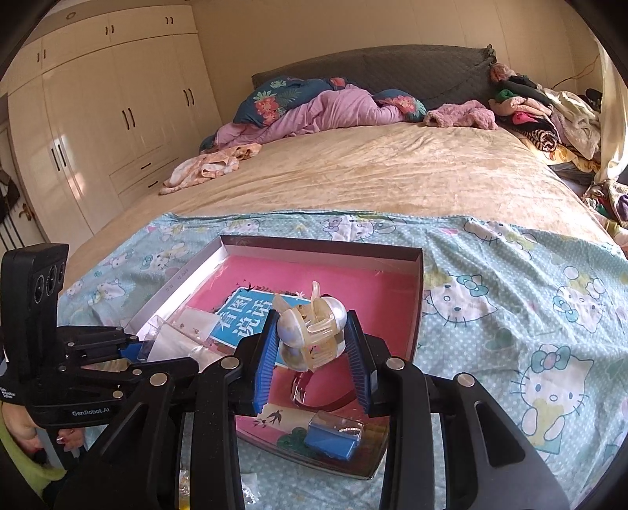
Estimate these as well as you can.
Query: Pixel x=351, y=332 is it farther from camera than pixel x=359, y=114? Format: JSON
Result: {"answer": false}
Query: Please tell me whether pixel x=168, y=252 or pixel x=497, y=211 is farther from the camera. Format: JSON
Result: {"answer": "pixel x=168, y=252"}
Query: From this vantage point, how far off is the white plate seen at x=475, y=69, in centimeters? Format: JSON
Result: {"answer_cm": null}
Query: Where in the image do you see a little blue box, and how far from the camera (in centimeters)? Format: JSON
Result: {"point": [334, 434], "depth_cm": 11.1}
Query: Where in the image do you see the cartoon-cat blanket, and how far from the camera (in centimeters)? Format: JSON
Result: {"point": [510, 314], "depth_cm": 17.6}
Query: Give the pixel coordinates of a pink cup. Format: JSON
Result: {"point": null}
